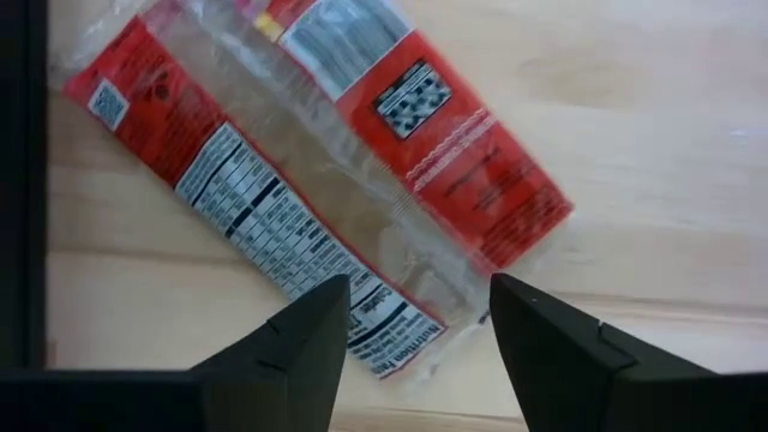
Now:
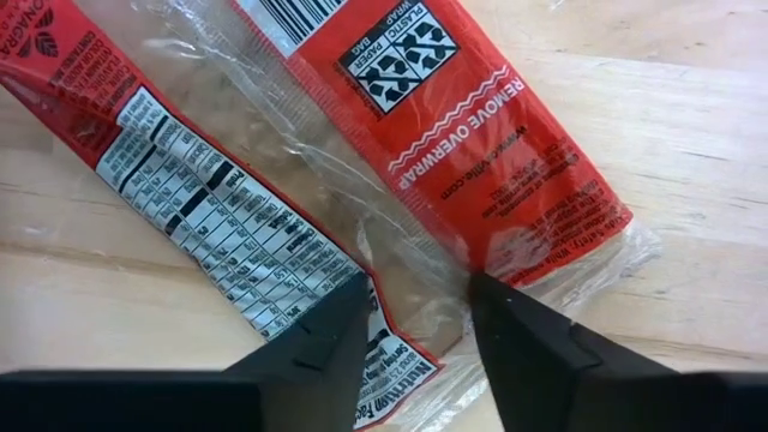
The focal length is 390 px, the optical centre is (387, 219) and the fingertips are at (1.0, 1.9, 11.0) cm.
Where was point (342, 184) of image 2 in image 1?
[373, 187]
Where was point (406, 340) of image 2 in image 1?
[420, 307]
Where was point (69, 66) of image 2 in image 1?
[174, 109]
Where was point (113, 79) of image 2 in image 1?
[204, 118]
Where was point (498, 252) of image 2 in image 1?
[485, 237]
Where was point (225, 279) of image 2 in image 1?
[270, 271]
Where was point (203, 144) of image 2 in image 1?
[260, 166]
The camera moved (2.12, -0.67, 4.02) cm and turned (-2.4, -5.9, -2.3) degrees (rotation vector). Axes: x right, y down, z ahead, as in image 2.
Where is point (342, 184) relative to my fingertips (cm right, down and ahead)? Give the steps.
In image 1: (373, 187)
Lens distortion: small
Without the rotation = (373, 187) rotated by (2.4, 5.9, 2.3) degrees = (415, 171)
Shift in x = 415 - 342 = 73 px
Pixels from centre = 415 - 387 = 28 px
Depth = (focal length * move right - pixels from centre * move ahead) / shift = (390 * 2.12 - 28 * 4.02) / 73 = (826.8 - 112.56) / 73 = 714.24 / 73 = 9.8 cm
Right of the camera = (x - centre x) * depth / focal length = (342 - 387) * 9.8 / 390 = -1.1 cm
Down from the camera = (y - centre y) * depth / focal length = (184 - 219) * 9.8 / 390 = -0.9 cm
Offset = (right, down, depth) - fingertips = (-1.1, -0.9, 9.8) - (1.0, 1.9, 11.0) = (-2.1, -2.8, -1.2) cm
Between the fingers? no
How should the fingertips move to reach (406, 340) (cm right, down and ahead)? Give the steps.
In image 1: (420, 307)
Lens distortion: small
Without the rotation = (420, 307) rotated by (2.4, 5.9, 2.3) degrees = (457, 293)
Shift in x = 457 - 406 = 51 px
Pixels from centre = 457 - 387 = 70 px
Depth = (focal length * move right - pixels from centre * move ahead) / shift = (390 * 2.12 - 70 * 4.02) / 51 = (826.8 - 281.4) / 51 = 545.4 / 51 = 10.7 cm
Right of the camera = (x - centre x) * depth / focal length = (406 - 387) * 10.7 / 390 = 0.5 cm
Down from the camera = (y - centre y) * depth / focal length = (340 - 219) * 10.7 / 390 = 3.3 cm
Offset = (right, down, depth) - fingertips = (0.5, 3.3, 10.7) - (1.0, 1.9, 11.0) = (-0.5, 1.4, -0.3) cm
Between the fingers? maybe
